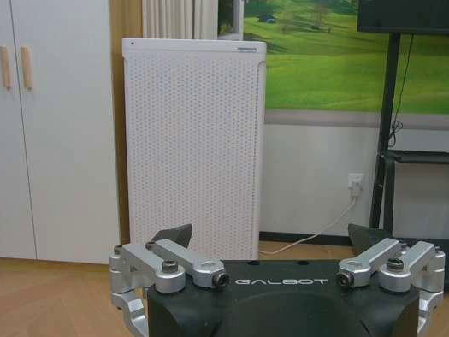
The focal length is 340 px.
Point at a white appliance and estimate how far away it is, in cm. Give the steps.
Location: (194, 149)
Edge pixels: (127, 148), (262, 150)
Size in the image = √((262 - 127)² + (150 - 148)²) = 135 px
Actual size ≈ 54.7 cm
Depth = focal length × actual size / size in the image = 340 × 54.7 / 135 = 137.8 cm
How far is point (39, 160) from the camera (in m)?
1.423
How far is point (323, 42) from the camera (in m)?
1.722
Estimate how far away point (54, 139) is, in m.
1.399
